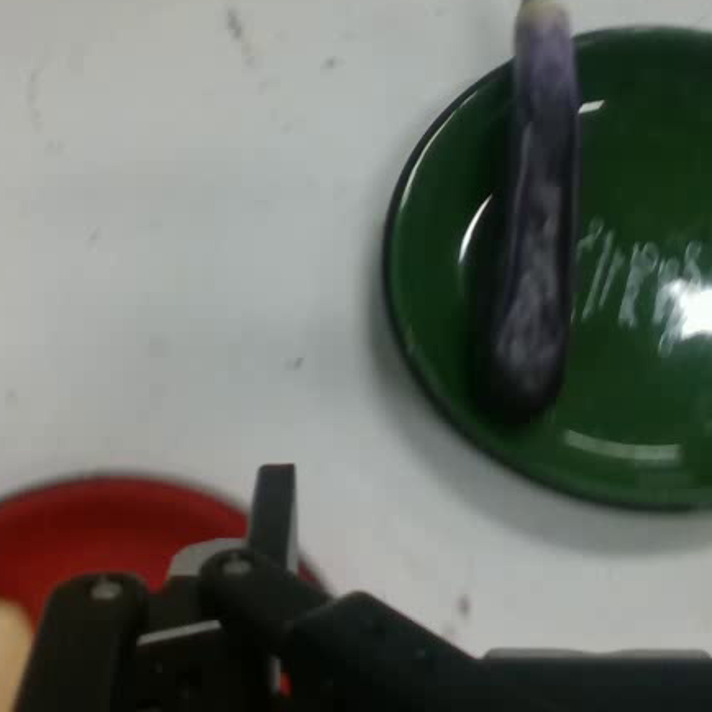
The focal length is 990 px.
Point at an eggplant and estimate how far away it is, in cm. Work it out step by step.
Position in the image: (522, 338)
Edge pixels: (515, 419), (554, 1)
Size in the image = √((554 - 515)² + (419 - 1)²) = 420 px
Actual size ≈ 18.6 cm
Depth = focal length × actual size / size in the image = 990 × 18.6 / 420 = 43.8 cm
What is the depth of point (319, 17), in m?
0.530
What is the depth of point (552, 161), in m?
0.412
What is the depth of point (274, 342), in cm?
46.6
